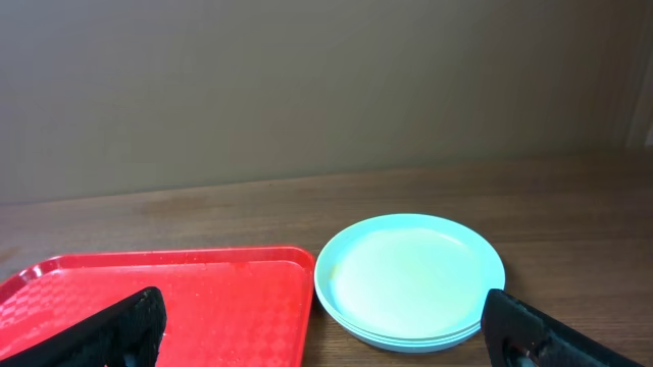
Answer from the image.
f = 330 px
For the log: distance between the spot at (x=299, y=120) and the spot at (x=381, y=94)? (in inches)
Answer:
I'd say 6.0 in.
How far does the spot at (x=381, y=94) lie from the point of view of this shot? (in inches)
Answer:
About 22.6 in.
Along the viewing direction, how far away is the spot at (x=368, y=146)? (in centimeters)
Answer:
The depth is 61.5 cm.
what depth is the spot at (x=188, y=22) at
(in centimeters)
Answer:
53.8 cm or so.
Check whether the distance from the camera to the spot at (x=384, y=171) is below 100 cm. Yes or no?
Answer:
Yes.
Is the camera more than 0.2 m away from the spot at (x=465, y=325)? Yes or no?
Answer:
Yes.
